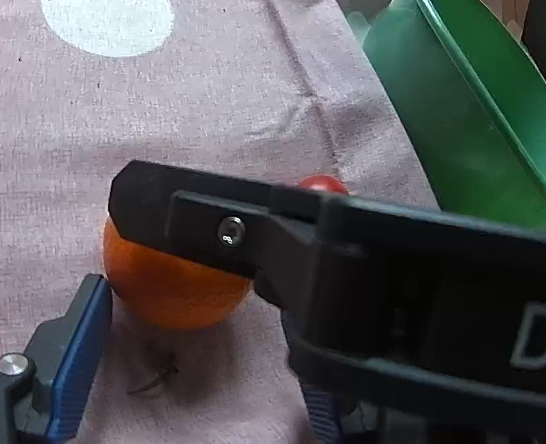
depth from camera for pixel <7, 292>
107mm
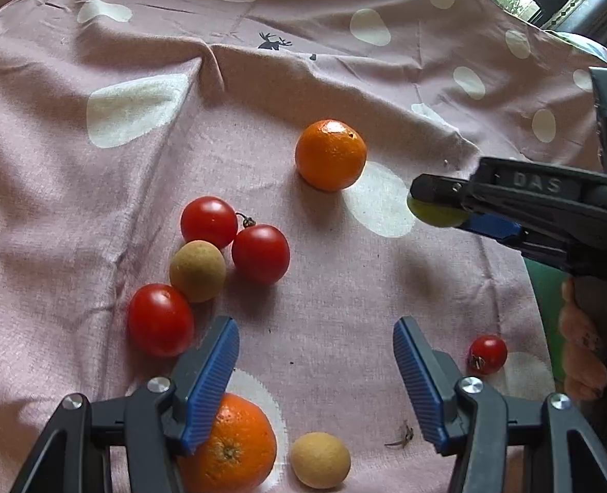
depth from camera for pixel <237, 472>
84mm
